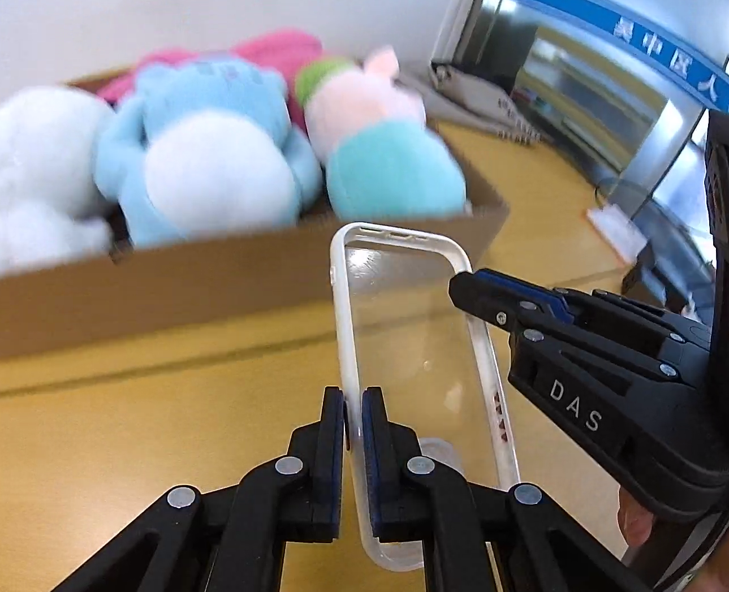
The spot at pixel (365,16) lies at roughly 681 millimetres from the camera.
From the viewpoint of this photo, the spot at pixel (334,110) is 235 millimetres away.
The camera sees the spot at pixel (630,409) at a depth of 65 millimetres.
